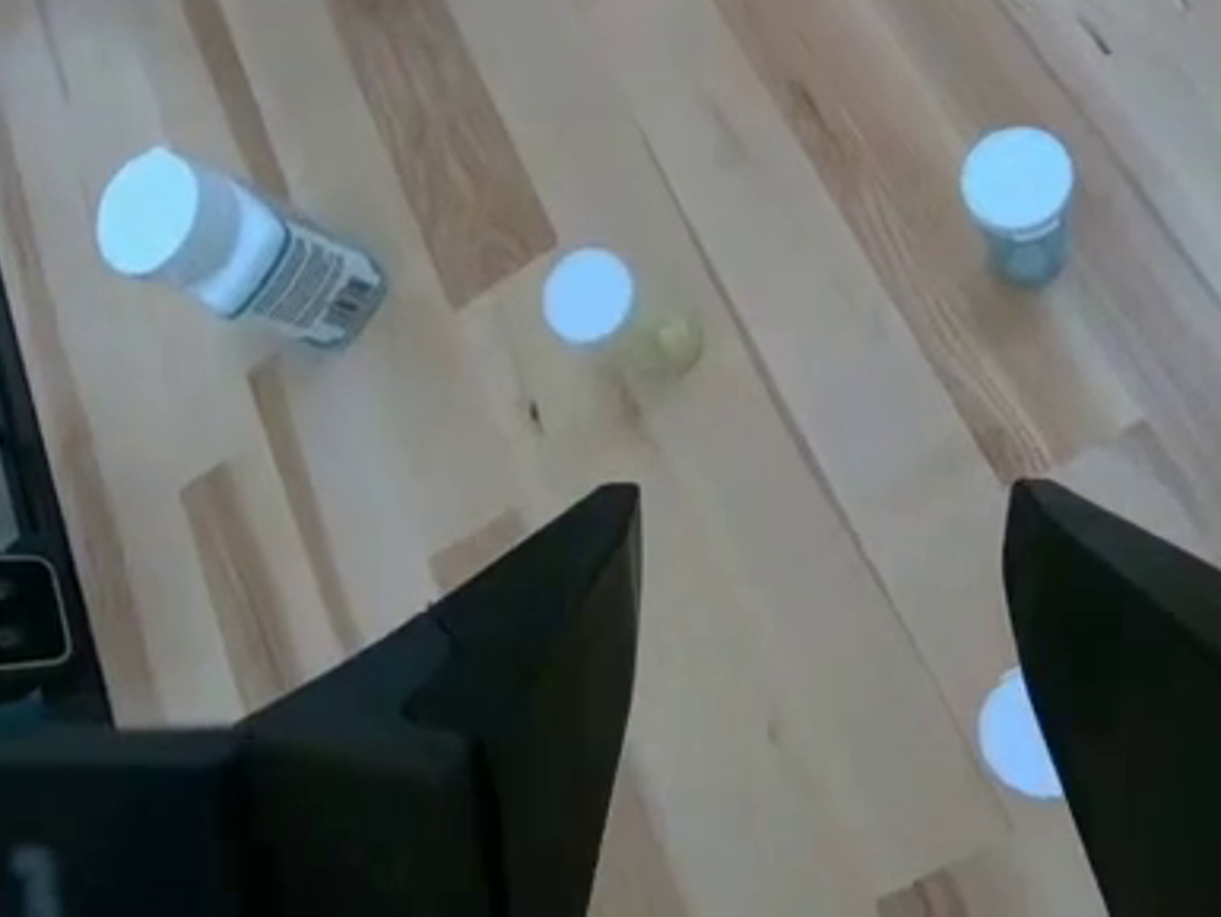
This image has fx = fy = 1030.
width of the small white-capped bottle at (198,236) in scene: 38mm
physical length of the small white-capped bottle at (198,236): 92mm
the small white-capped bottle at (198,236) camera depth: 307mm
